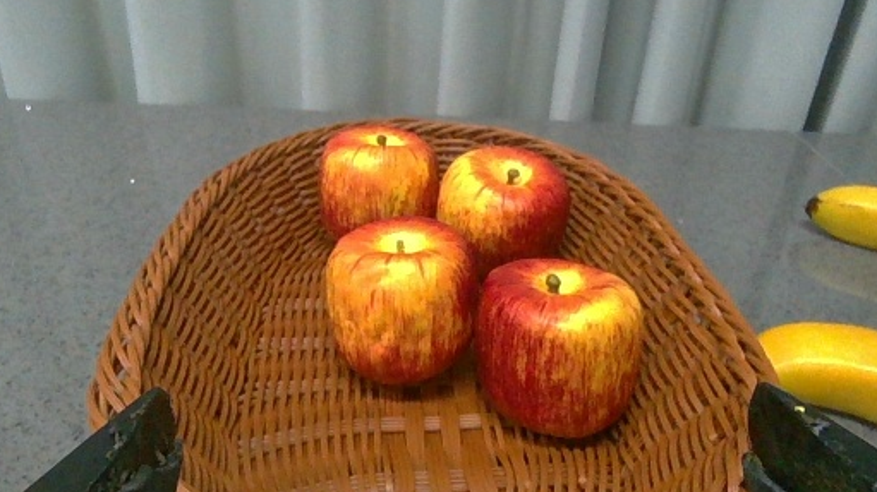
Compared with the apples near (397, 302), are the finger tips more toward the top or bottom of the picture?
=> Bottom
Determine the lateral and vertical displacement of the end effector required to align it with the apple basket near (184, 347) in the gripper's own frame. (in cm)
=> Left 8.9 cm, down 10.0 cm
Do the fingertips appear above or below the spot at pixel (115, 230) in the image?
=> Below
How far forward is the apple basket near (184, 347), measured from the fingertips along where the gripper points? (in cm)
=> 14.0 cm
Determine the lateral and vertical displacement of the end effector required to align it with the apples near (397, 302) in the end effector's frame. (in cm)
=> Left 0.4 cm, down 8.4 cm
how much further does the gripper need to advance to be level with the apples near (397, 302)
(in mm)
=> 149 mm
